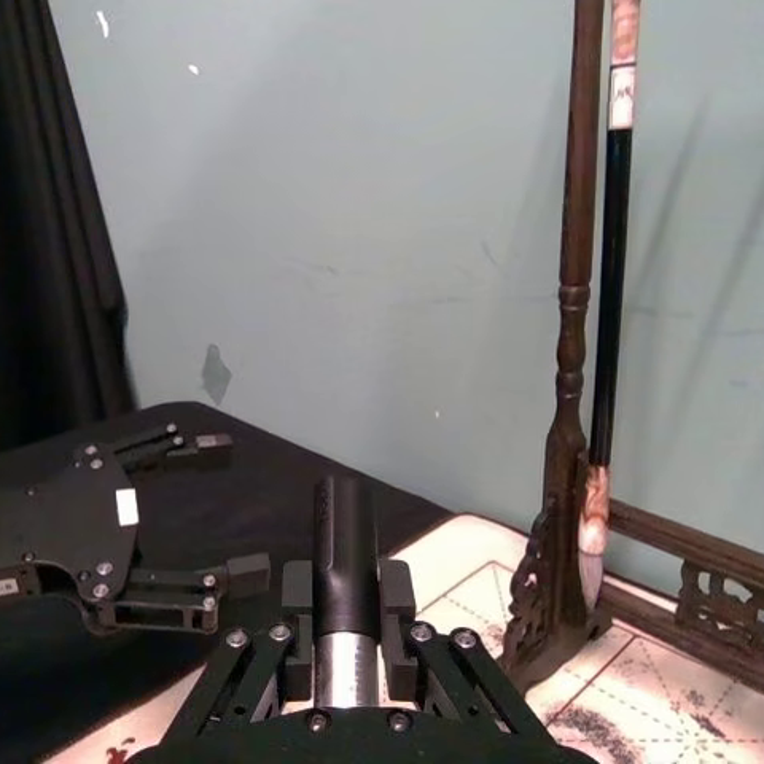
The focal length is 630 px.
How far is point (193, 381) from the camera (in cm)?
75.9
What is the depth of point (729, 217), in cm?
30.3
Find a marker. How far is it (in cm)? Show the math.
Pixel: (344, 527)
Edge pixels: (314, 591), (379, 591)
Size in pixels = 379 - 314 = 65 px
Physical size ~ 1.6 cm
Depth = focal length * physical size / size in pixels = 630 * 1.6 / 65 = 15.5 cm
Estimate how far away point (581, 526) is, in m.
0.28
